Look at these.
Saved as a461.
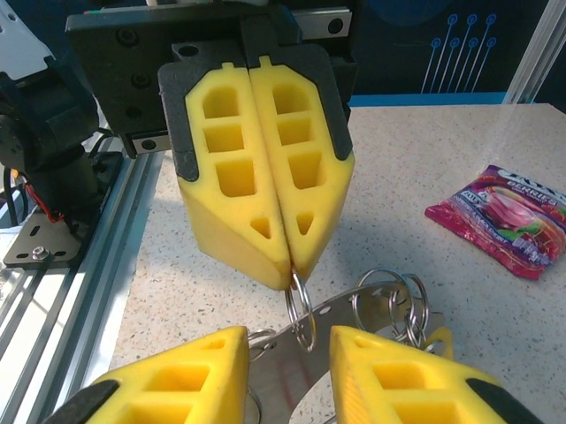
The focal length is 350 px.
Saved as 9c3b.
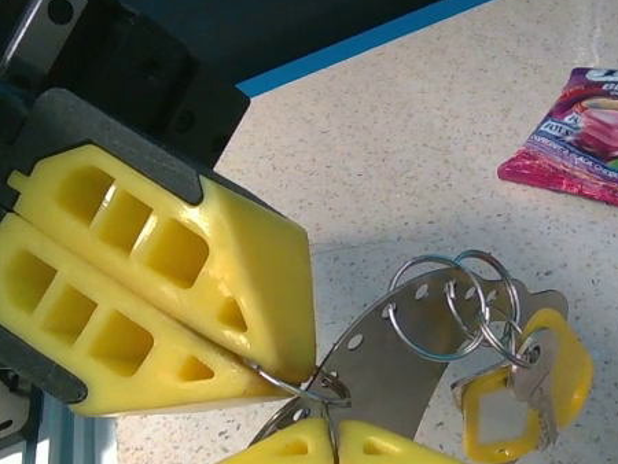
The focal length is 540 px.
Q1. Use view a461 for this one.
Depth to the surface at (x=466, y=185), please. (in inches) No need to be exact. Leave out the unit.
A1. 18

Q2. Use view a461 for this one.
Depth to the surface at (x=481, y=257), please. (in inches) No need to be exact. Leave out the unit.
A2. 14

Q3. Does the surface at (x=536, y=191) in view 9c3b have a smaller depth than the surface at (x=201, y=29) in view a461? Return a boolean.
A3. false

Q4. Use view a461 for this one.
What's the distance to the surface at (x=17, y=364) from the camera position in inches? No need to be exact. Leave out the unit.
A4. 10

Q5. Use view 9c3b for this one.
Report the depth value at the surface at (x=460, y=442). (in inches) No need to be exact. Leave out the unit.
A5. 11

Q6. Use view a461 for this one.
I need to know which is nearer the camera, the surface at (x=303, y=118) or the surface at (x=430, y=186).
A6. surface at (x=303, y=118)

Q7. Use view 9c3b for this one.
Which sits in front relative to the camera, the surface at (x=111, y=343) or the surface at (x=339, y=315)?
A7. surface at (x=111, y=343)

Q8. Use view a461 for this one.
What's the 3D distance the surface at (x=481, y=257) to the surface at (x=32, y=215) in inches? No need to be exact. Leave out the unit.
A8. 19

